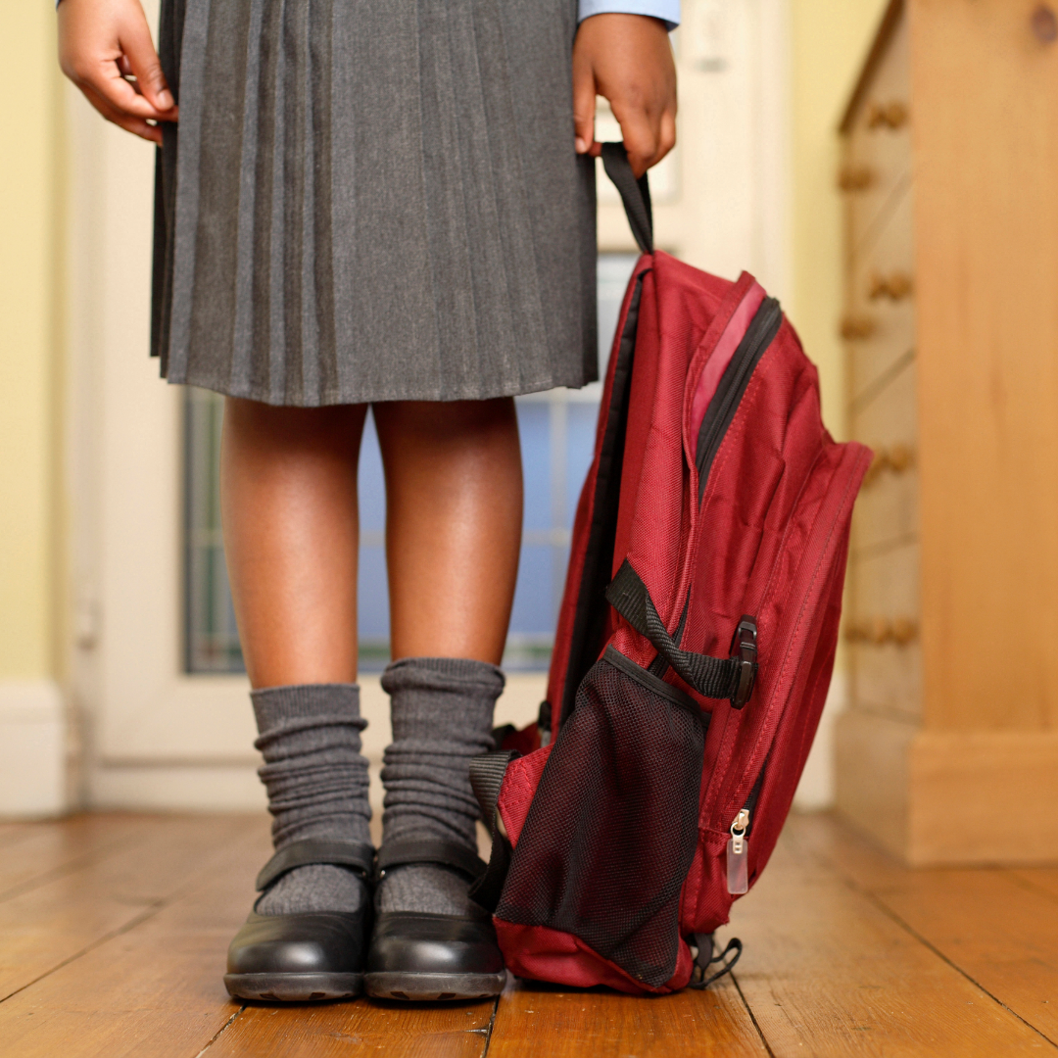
Give me a length estimate for the red backpack. A rough figure will do. About 0.41 m.
Determine whether the black school shoe at <434, 937> is narrower than 0.06 m. Nope.
What is the length of the plastic buckle clip at its widest or tallest, whichever is longer? A rough figure will do. About 0.05 m.
how far between the red backpack at <674, 639> and the plastic buckle clip at <744, 660>
A rough figure will do. About 0.04 m.
I'd like the distance from the camera to the black school shoe at <434, 937>. A rough figure will do. About 0.96 m.
